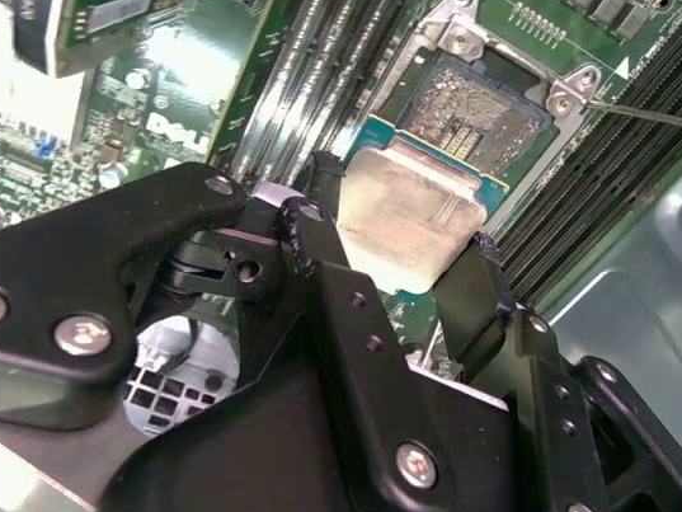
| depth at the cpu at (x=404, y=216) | 14.2 cm |
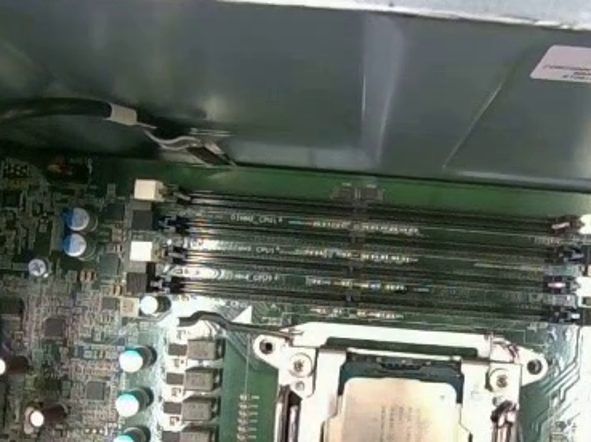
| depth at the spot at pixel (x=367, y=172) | 22.5 cm |
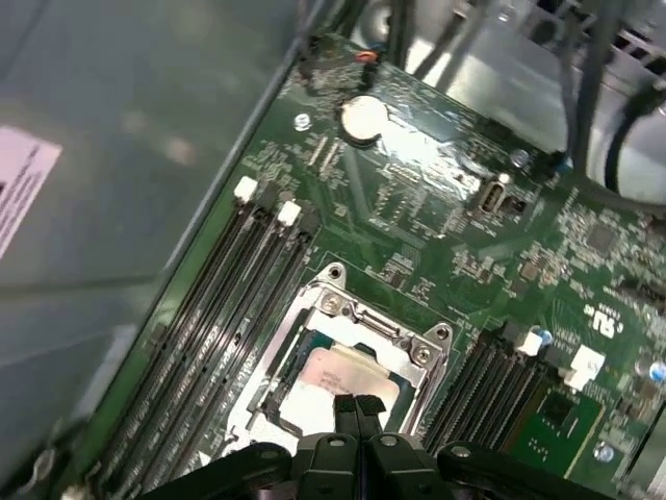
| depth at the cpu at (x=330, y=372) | 17.9 cm |
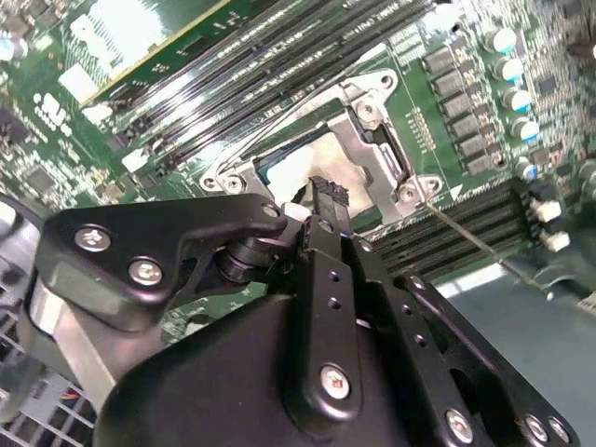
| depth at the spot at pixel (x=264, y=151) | 17.1 cm |
